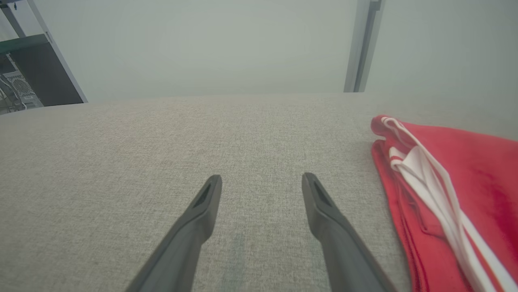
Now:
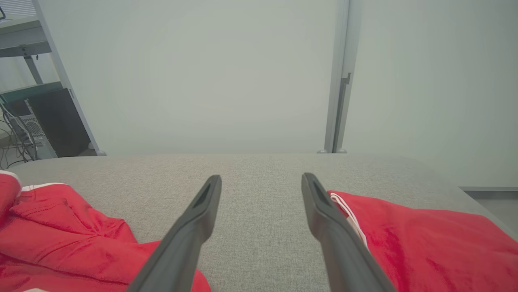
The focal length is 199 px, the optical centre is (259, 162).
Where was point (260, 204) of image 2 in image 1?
[274, 142]
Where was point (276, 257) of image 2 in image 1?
[301, 208]
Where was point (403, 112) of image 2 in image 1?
[442, 50]
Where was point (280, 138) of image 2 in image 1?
[291, 85]
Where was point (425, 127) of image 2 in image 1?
[465, 69]
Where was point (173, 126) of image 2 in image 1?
[166, 73]
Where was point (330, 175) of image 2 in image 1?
[365, 110]
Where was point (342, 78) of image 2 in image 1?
[371, 3]
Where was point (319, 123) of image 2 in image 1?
[338, 64]
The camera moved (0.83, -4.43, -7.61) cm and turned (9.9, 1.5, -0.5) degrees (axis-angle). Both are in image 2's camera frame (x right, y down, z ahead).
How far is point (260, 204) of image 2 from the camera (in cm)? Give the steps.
Same point in image 1: (274, 142)
Lens distortion: small
With the camera's turn undone = (274, 142) rotated by (-9.9, -1.5, 0.5) degrees = (269, 177)
Shift in y = 177 - 204 = -27 px
Pixels from centre = 177 - 162 = 15 px
Depth = (focal length * move down - pixels from centre * move ahead) / shift = (199 * (-4.43) - 15 * (-7.61)) / (-27) = (-881.57 - (-114.15)) / (-27) = -767.42 / (-27) = 28.4 cm
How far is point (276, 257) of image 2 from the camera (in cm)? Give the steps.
Same point in image 1: (301, 208)
Lens distortion: small
With the camera's turn undone = (301, 208) rotated by (-9.9, -1.5, 0.5) degrees = (297, 246)
Shift in x = 297 - 276 = 21 px
Pixels from centre = 297 - 259 = 38 px
Depth = (focal length * move right - pixels from centre * move ahead) / shift = (199 * 0.83 - 38 * (-7.61)) / 21 = (165.17 - (-289.18)) / 21 = 454.35 / 21 = 21.6 cm
